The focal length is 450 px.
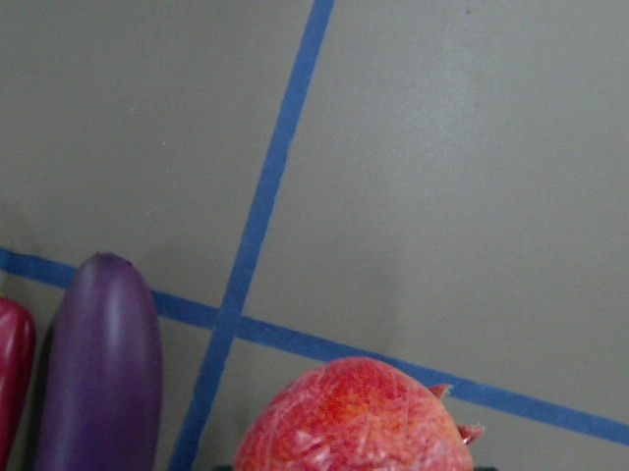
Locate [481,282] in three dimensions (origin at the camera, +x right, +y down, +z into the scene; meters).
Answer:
(0.091, 0.026, 0.248)

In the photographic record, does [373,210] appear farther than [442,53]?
No

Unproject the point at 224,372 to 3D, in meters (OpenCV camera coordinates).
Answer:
(-0.044, 0.068, 0.223)

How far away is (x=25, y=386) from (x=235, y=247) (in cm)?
11.1

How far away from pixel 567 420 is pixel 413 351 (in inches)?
3.61

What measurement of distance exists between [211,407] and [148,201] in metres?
0.11

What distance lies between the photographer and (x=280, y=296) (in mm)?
233

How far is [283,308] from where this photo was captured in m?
0.23

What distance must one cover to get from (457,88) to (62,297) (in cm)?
24.1

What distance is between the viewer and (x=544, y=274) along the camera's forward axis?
254mm

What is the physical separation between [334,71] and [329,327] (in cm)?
14.3

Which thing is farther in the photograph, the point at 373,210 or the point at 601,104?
the point at 601,104

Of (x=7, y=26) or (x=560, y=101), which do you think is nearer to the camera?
(x=7, y=26)

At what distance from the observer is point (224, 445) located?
219 millimetres

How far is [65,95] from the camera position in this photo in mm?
239

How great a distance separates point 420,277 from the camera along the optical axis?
0.24m

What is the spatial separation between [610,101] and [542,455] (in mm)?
211

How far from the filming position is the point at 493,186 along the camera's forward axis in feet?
0.85

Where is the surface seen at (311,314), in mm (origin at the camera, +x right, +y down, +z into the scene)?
(-2, 42, 234)

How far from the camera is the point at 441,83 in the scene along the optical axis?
0.866ft

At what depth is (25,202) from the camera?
228 mm
